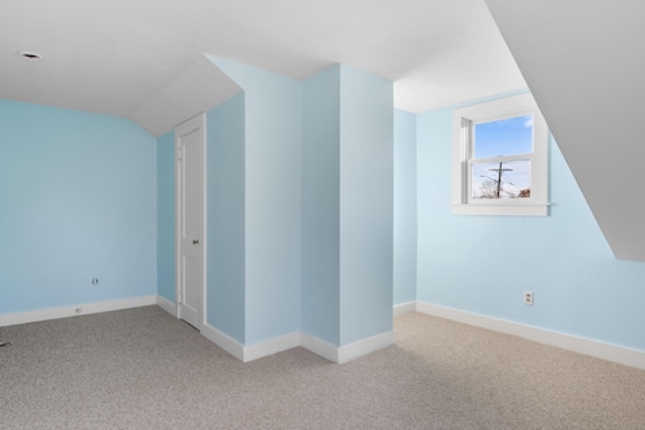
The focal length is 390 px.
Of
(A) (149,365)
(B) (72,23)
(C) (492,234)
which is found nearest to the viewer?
(B) (72,23)

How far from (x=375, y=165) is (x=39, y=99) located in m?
3.61

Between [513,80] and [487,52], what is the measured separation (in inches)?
30.1

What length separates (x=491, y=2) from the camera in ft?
5.46

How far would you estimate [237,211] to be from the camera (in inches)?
130

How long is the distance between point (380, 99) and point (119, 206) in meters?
3.46

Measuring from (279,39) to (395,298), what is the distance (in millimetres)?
2962

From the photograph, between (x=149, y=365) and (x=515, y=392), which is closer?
(x=515, y=392)

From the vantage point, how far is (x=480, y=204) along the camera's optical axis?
402cm

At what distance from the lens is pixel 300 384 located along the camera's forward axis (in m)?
2.70

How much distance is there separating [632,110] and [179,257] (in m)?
4.16

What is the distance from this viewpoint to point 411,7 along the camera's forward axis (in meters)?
2.23

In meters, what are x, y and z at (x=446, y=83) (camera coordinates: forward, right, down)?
(3.51, 1.13, -1.20)

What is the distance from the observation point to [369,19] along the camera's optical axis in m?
2.38

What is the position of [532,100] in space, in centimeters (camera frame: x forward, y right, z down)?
(354, 192, -105)

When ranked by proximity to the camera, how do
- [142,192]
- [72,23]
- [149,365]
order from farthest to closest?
[142,192], [149,365], [72,23]

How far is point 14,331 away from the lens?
387cm

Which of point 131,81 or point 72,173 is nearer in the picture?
point 131,81

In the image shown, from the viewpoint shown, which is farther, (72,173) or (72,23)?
(72,173)

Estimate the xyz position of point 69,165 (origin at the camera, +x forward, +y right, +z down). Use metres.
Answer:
(4.48, -2.92, -0.57)

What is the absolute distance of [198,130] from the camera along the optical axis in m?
3.95

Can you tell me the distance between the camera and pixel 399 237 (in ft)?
14.5

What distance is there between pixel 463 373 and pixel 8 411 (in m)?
2.97
